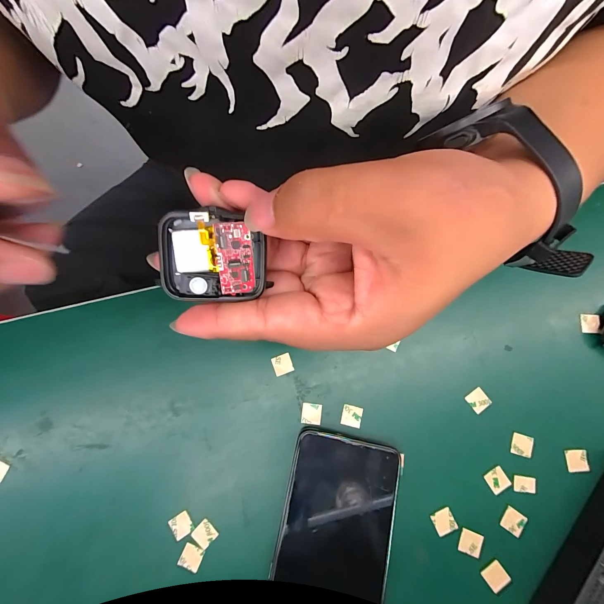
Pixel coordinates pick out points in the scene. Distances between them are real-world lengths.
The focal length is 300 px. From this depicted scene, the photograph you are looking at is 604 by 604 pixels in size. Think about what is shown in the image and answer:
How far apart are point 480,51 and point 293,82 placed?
96mm

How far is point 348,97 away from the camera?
17.1 centimetres

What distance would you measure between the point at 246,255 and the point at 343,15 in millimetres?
119

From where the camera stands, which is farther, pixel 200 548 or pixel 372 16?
pixel 200 548

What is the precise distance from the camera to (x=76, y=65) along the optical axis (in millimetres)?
185

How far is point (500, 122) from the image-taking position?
0.404ft

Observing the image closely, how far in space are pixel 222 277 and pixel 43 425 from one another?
234mm

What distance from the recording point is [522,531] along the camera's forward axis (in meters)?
0.217

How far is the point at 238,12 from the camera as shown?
0.468 ft

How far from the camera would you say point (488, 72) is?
16.0 cm

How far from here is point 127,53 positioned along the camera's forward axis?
0.576 feet

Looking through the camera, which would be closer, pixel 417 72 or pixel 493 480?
pixel 417 72

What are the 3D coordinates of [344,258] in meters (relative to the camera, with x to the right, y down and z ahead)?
(0.020, -0.021, 0.141)

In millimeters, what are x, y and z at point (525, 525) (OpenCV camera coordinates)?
(164, 164, 219)

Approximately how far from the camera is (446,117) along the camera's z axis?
0.183m

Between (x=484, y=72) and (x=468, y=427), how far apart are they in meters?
0.237

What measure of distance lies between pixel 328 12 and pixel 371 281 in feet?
0.417

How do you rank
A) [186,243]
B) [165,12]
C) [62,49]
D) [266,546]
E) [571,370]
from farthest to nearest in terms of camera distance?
1. [571,370]
2. [266,546]
3. [62,49]
4. [165,12]
5. [186,243]

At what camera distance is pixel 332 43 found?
14.8 centimetres

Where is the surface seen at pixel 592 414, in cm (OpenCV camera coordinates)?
(23.0, 8.9, 23.6)

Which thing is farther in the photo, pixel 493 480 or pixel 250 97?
pixel 493 480

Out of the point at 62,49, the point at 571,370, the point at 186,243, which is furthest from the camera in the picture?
the point at 571,370
